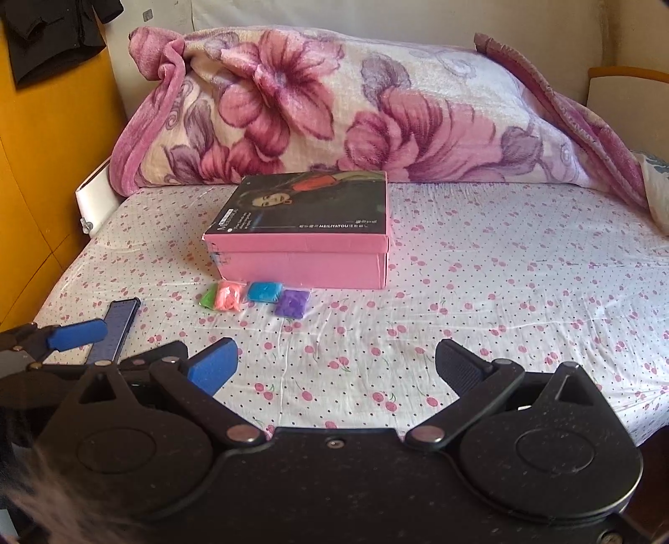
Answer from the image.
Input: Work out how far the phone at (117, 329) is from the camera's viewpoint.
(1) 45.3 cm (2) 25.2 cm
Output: (1) 45.3 cm
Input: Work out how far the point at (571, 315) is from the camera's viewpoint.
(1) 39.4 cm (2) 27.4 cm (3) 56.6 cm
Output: (1) 39.4 cm
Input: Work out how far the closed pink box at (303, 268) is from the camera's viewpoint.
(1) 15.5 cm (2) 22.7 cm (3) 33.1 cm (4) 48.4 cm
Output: (4) 48.4 cm
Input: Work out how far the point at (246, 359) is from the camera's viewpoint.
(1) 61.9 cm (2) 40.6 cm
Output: (2) 40.6 cm
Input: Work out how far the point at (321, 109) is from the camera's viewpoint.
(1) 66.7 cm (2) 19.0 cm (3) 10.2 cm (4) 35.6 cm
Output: (1) 66.7 cm
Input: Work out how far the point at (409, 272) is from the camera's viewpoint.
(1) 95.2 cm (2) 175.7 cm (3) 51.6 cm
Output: (3) 51.6 cm
